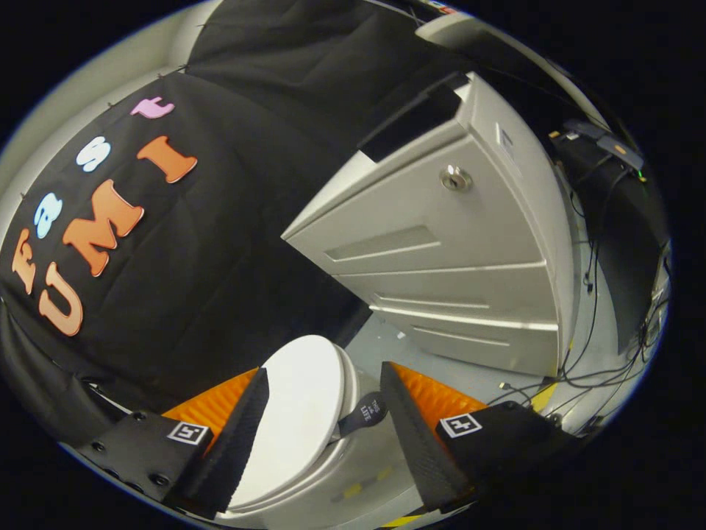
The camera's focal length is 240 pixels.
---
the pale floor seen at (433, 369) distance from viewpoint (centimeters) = 67.5
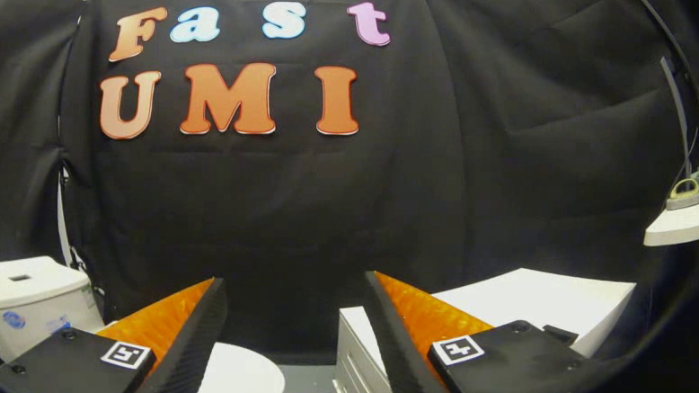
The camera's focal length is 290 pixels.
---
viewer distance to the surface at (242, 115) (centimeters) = 105.1
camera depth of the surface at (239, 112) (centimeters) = 105.0
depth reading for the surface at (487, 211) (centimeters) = 119.9
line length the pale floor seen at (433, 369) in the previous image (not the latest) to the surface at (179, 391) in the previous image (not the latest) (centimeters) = 113.0
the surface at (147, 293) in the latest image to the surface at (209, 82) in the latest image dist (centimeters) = 113.5
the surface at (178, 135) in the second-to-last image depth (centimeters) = 73.4
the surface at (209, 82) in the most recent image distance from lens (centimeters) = 101.6
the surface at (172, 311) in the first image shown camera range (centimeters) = 75.6
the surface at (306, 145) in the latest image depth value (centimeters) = 111.1
